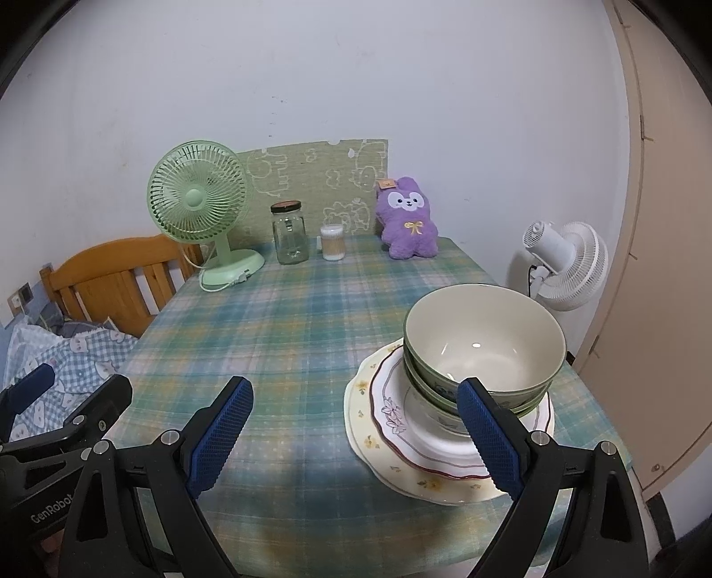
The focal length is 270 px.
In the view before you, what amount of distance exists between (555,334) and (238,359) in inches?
14.88

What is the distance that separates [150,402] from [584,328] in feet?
5.342

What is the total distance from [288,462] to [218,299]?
0.388 m

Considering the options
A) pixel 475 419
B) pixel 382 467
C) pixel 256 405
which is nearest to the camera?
pixel 475 419

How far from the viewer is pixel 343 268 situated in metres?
0.602

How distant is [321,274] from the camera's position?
0.583 meters

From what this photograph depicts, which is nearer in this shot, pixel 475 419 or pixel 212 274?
pixel 475 419

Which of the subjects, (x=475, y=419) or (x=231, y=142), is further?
(x=231, y=142)

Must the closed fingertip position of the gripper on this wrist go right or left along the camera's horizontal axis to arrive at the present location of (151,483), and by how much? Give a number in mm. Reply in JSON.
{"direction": "left", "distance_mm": 55}

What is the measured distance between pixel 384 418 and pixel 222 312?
37.9 centimetres

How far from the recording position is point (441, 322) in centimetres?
22.7

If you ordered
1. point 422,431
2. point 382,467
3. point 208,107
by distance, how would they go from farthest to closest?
point 208,107
point 422,431
point 382,467

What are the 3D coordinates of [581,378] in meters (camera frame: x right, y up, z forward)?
(1.192, -0.384, 1.028)

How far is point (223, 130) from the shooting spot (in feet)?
1.837

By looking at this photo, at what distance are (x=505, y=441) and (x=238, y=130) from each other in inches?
31.01

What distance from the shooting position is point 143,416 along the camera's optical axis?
26.2 centimetres

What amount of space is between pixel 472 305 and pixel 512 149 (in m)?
0.719

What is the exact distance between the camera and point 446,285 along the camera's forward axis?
515mm

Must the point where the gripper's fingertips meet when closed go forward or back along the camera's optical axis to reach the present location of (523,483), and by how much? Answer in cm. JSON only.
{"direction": "back", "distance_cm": 7.7}

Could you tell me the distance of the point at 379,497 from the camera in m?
0.200

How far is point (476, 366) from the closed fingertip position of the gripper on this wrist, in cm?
14.1

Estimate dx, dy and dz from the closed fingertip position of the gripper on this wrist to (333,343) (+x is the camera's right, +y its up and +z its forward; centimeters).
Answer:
(-3.1, -1.8, 26.1)

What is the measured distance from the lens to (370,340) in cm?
39.0

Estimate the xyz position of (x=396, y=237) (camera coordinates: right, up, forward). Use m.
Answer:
(0.098, 0.156, 0.616)

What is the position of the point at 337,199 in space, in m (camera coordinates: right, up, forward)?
(-0.043, 0.283, 0.698)

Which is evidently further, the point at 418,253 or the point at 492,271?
the point at 492,271

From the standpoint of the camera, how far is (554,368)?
0.143 metres
